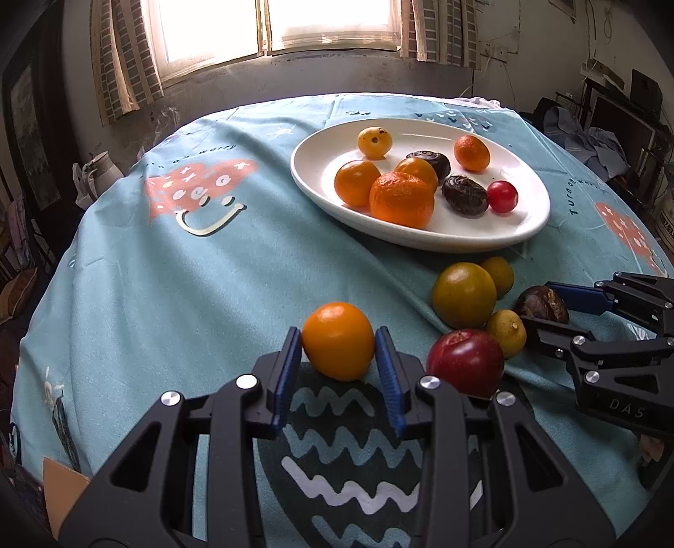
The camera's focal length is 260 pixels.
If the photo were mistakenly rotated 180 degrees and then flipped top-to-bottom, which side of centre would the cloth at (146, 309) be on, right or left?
Right
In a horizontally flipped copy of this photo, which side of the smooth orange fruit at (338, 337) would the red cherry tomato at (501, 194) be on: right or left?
Left
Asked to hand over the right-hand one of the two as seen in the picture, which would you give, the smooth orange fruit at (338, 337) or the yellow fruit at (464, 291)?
The yellow fruit
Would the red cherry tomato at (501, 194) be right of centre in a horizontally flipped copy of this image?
No
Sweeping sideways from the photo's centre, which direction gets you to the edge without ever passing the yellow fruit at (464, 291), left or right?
Left
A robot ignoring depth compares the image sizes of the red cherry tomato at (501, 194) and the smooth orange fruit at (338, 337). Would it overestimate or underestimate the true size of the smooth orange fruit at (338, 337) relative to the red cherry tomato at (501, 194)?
Overestimate
